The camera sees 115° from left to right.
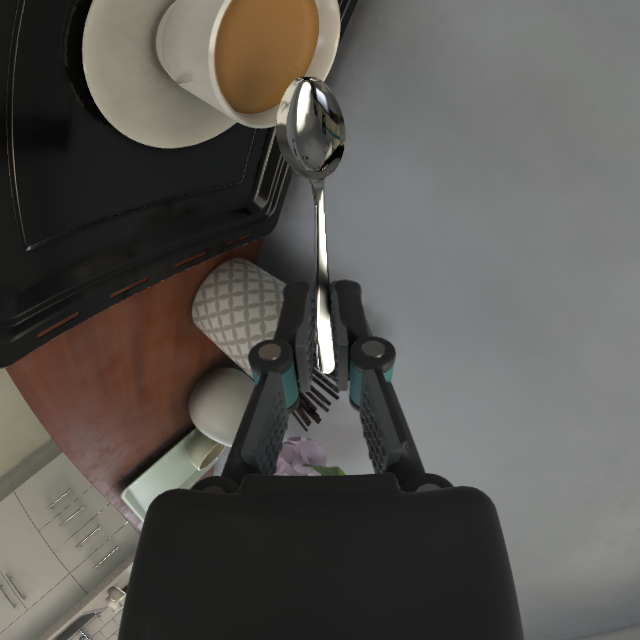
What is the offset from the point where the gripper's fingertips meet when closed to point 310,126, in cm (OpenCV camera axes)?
(-0.5, -8.2, -1.9)

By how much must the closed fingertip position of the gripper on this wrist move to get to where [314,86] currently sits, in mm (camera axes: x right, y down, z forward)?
(-4, -97, -30)

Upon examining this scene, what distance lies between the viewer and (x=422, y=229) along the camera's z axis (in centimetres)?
30.0

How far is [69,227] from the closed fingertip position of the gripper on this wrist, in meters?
0.179

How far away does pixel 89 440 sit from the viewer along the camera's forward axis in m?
0.296

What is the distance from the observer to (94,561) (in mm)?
1001

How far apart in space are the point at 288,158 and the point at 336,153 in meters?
0.020

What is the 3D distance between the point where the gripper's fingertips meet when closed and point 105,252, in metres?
0.183

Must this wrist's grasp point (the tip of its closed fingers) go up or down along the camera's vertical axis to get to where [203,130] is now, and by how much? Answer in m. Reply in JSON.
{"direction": "up", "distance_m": 0.136}

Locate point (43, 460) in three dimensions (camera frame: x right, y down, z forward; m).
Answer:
(-1.665, 0.846, 1.273)

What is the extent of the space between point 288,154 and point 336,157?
0.065ft

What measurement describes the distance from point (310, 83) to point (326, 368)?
0.134 meters

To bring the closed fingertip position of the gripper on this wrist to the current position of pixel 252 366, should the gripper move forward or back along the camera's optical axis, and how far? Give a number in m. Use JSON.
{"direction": "back", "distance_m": 0.037}

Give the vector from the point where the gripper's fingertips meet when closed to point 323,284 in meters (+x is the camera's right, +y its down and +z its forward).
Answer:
(0.000, -0.016, 0.003)

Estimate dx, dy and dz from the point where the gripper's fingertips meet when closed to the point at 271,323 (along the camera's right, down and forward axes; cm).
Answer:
(-4.9, 0.3, 17.7)

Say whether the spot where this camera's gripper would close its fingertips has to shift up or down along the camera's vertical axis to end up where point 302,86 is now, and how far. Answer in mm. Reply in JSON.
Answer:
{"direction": "up", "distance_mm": 96}

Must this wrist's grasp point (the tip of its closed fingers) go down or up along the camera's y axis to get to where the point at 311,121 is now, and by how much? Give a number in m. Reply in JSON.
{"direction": "up", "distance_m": 0.084}

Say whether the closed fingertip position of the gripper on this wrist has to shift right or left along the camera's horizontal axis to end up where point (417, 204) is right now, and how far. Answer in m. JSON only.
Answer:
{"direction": "right", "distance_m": 0.095}

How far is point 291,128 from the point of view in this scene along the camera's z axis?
4.53 inches

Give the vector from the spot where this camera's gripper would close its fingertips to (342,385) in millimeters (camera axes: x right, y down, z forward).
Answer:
(7, 24, -19)
